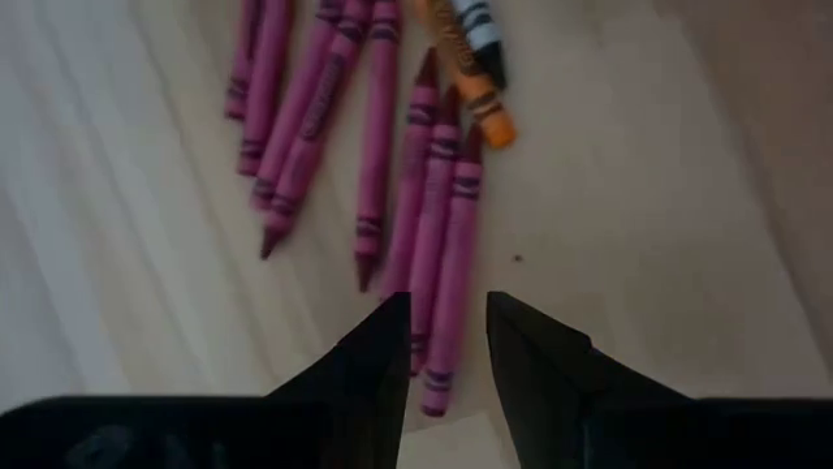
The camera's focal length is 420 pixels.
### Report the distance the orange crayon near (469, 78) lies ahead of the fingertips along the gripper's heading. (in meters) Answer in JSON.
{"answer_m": 0.034}

